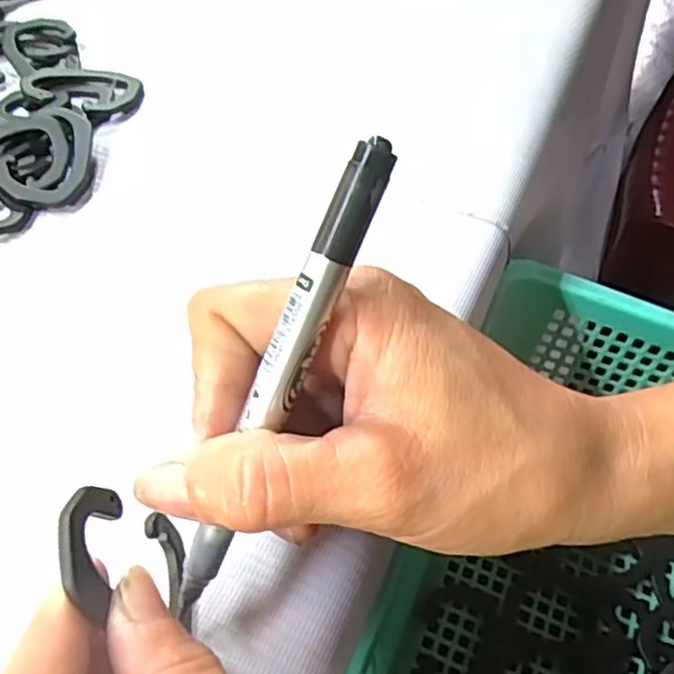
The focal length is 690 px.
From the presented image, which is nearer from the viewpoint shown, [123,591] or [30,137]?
[123,591]

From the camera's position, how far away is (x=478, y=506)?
149mm

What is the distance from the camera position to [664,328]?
0.312m

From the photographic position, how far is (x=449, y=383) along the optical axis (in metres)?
0.152

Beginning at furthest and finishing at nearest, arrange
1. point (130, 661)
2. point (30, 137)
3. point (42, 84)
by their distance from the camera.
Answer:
1. point (42, 84)
2. point (30, 137)
3. point (130, 661)

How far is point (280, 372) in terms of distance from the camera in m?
0.153

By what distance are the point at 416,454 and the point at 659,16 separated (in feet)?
7.627

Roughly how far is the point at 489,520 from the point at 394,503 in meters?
0.023

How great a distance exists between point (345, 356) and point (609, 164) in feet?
3.077

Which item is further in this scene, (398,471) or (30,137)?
(30,137)

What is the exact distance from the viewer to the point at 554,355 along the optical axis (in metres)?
0.347

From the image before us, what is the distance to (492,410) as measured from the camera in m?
0.153

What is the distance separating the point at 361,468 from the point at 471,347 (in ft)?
0.127

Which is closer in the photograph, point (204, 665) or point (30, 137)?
point (204, 665)

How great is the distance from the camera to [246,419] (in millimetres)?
156

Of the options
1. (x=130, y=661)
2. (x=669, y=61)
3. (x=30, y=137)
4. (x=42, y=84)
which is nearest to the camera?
(x=130, y=661)

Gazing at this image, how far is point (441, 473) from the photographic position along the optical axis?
0.481ft

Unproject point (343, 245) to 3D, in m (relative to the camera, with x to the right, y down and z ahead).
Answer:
(0.001, -0.019, 0.147)

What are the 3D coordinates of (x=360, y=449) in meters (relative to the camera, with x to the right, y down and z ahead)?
(0.005, 0.024, 0.146)

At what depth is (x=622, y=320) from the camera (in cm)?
31.7

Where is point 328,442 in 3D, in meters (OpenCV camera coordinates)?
(-0.002, 0.022, 0.146)

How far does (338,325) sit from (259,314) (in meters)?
0.019
